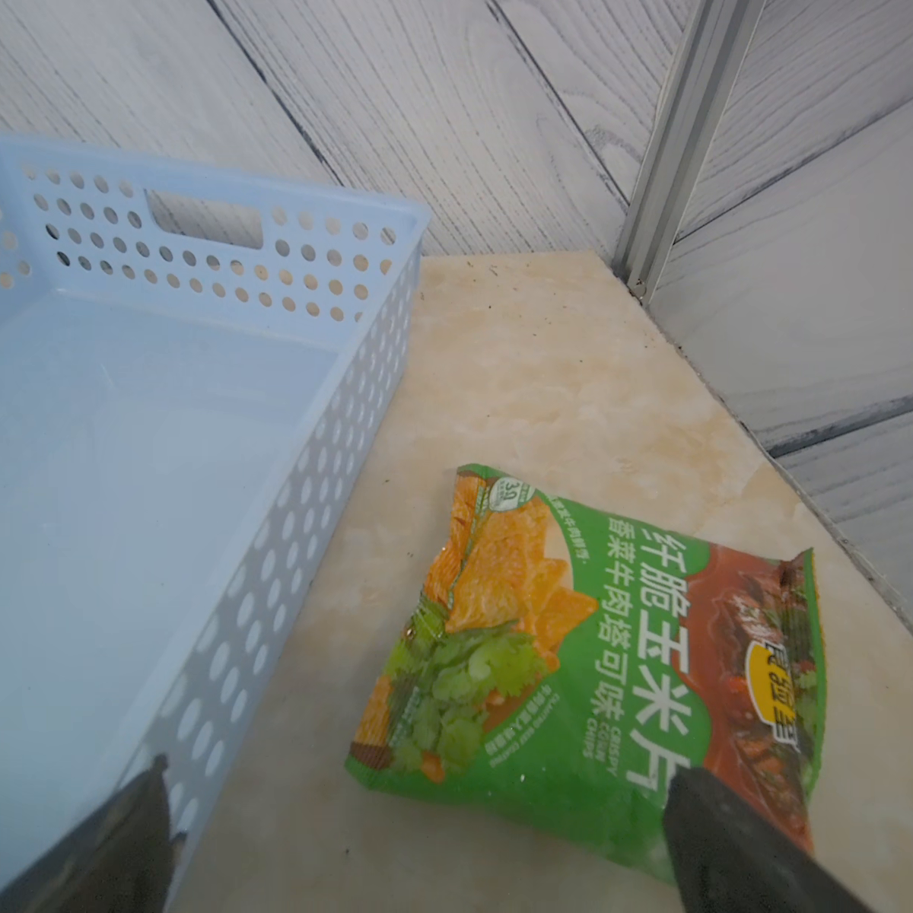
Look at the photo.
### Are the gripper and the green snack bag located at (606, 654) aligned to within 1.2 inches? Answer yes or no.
No.

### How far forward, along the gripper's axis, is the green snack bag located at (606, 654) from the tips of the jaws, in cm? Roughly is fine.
5

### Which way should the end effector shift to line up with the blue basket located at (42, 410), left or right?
left

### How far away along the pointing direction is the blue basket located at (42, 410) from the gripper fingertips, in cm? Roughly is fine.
17

